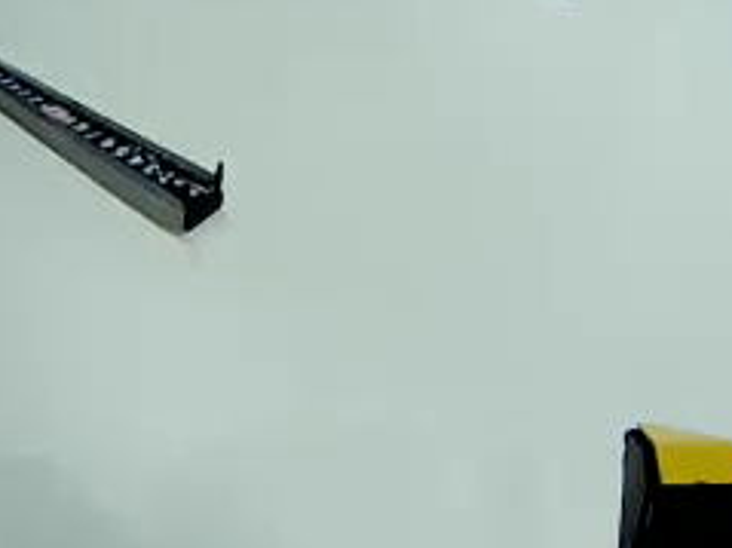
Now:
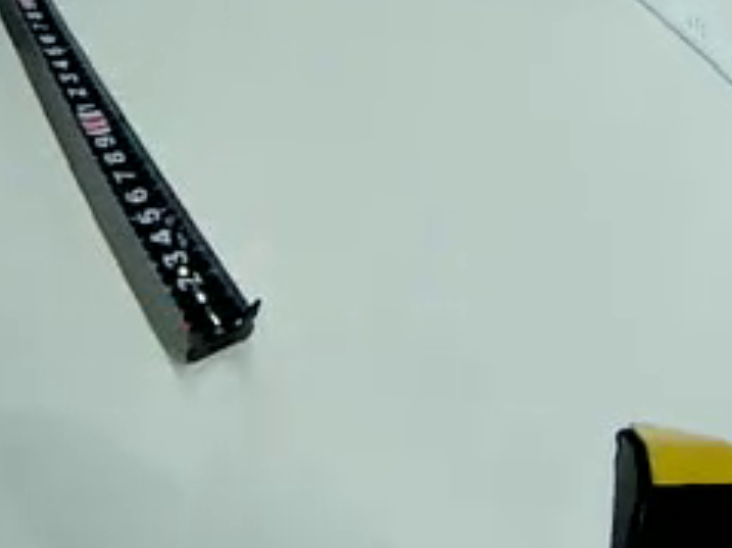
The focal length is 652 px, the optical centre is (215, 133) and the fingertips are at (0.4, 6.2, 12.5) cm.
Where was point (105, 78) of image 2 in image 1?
[55, 85]
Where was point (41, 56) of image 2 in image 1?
out of view
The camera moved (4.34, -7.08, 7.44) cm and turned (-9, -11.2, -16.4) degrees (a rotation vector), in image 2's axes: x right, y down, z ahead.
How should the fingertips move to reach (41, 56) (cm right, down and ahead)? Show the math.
In image 1: out of view, so can't triangulate
Depth ≈ 27.7 cm
Right of the camera ≈ -7.6 cm
Down from the camera ≈ -3.4 cm
From the fingertips = (right, down, depth) - fingertips = (-7.6, -3.4, 27.7) - (0.4, 6.2, 12.5) = (-8.0, -9.6, 15.2) cm
Is that point where the fingertips would close? no
